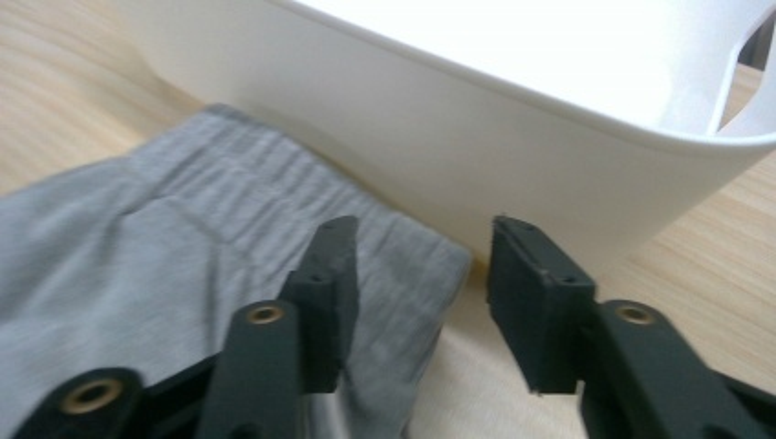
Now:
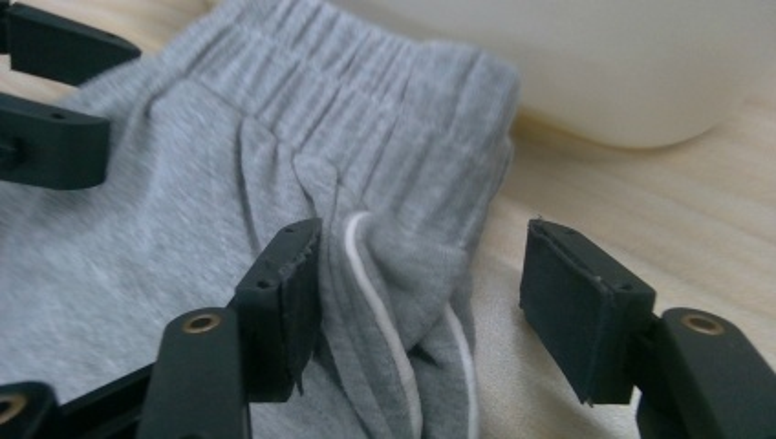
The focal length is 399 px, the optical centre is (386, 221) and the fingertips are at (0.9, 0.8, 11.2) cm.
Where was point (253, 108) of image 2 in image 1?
[227, 236]
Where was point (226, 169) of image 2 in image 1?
[196, 295]
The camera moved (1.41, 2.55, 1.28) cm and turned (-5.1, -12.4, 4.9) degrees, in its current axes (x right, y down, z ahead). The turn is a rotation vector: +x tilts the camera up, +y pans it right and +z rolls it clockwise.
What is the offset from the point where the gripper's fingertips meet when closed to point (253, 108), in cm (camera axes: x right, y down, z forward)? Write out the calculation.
In image 1: (227, 236)
Lens distortion: small
Without the rotation = (227, 236) rotated by (5.1, 12.4, -4.9) degrees = (321, 210)
Disparity in y = 210 - 108 = 102 px
Pixels from centre = 210 - 221 = -11 px
Depth = (focal length * move down - pixels from centre * move ahead) / disparity = (399 * 2.55 - (-11) * 1.28) / 102 = (1017.45 - (-14.08)) / 102 = 1031.53 / 102 = 10.1 cm
Right of the camera = (x - centre x) * depth / focal length = (253 - 386) * 10.1 / 399 = -3.4 cm
Down from the camera = (y - centre y) * depth / focal length = (108 - 221) * 10.1 / 399 = -2.9 cm
Offset = (right, down, depth) - fingertips = (-3.4, -2.9, 10.1) - (0.9, 0.8, 11.2) = (-4.3, -3.7, -1.1) cm
Between the fingers? no
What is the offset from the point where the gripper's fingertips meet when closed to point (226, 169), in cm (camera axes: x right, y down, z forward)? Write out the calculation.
In image 1: (196, 295)
Lens distortion: small
Without the rotation = (196, 295) rotated by (5.1, 12.4, -4.9) degrees = (300, 266)
Disparity in y = 266 - 169 = 97 px
Pixels from centre = 266 - 221 = 45 px
Depth = (focal length * move down - pixels from centre * move ahead) / disparity = (399 * 2.55 - 45 * 1.28) / 97 = (1017.45 - 57.6) / 97 = 959.85 / 97 = 9.9 cm
Right of the camera = (x - centre x) * depth / focal length = (226 - 386) * 9.9 / 399 = -4.0 cm
Down from the camera = (y - centre y) * depth / focal length = (169 - 221) * 9.9 / 399 = -1.3 cm
Offset = (right, down, depth) - fingertips = (-4.0, -1.3, 9.9) - (0.9, 0.8, 11.2) = (-4.9, -2.1, -1.3) cm
Between the fingers? no
